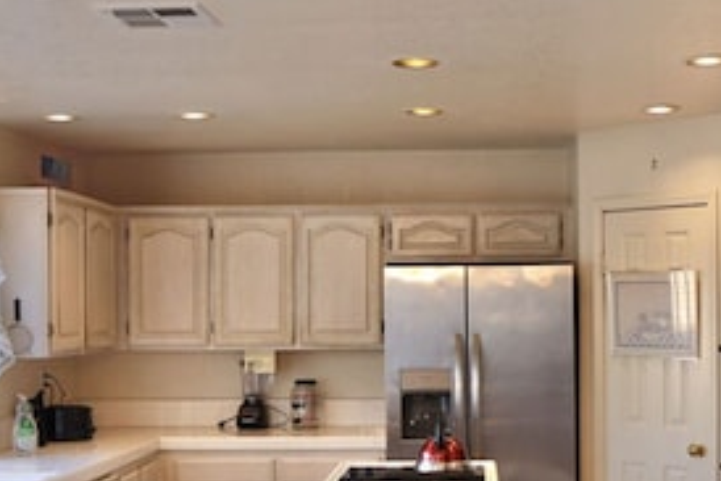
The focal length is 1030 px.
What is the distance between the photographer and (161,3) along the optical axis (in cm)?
294

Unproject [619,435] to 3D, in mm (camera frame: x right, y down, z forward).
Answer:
(1208, 908, 4688)

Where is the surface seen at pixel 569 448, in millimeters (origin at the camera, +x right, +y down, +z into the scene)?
(991, 985, 4782)

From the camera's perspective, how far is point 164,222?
18.0 feet

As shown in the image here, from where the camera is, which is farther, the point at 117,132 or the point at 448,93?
the point at 117,132

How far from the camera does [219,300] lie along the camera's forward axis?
5.40 metres

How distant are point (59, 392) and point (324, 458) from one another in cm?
148

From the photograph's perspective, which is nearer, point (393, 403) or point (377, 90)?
point (377, 90)

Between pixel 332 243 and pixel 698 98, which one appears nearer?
pixel 698 98

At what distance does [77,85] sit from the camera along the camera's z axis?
4020 millimetres

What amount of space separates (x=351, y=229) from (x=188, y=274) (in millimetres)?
874

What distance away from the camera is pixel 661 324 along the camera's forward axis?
4.54 meters

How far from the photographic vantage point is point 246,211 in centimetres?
543

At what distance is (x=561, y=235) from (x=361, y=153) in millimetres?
1193

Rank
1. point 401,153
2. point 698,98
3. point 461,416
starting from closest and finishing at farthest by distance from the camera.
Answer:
point 698,98 → point 461,416 → point 401,153

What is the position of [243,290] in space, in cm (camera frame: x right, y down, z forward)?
(-59, 26, 538)

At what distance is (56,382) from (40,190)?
1.20 metres

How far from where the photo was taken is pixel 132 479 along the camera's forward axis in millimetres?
4805

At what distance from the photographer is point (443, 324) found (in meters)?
4.94

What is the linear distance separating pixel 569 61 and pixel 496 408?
1.94 meters

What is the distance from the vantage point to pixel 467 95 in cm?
415

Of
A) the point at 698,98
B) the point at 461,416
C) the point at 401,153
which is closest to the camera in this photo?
the point at 698,98

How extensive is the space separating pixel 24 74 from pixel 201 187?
204 centimetres
